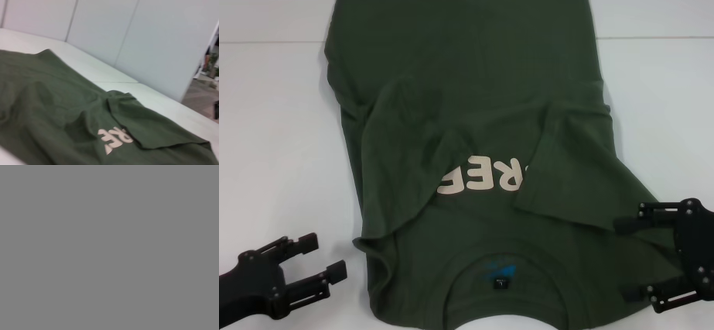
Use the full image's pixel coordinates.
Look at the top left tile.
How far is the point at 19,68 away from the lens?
0.585m

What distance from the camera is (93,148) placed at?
1.066ft

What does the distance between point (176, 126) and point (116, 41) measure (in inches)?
27.70

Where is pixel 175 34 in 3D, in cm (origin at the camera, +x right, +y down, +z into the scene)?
(30.6, -22.0, 93.9)

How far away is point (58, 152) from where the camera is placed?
11.16 inches

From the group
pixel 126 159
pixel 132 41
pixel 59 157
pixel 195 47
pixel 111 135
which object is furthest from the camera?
pixel 132 41

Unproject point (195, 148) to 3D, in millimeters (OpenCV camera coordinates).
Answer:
(196, 143, 466)

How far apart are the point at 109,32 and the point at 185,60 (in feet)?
1.431

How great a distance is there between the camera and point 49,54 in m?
0.763

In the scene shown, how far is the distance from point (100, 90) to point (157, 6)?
58.2 cm

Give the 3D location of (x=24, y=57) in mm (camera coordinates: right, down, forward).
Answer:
(-277, -89, 702)

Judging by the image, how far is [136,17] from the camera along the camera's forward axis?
1.047 m

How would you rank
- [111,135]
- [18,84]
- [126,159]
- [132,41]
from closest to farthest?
[126,159] < [111,135] < [18,84] < [132,41]

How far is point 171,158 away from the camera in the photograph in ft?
1.347

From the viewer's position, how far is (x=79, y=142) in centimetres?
34.1

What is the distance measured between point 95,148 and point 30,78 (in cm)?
30.9

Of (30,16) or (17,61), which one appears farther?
(30,16)

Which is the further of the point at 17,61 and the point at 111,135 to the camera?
the point at 17,61

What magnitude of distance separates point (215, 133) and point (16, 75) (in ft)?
2.033

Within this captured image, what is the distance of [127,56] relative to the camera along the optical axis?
3.549 feet

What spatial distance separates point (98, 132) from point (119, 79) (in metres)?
0.520

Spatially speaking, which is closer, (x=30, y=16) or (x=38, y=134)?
(x=38, y=134)

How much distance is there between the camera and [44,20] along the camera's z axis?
3.794 feet
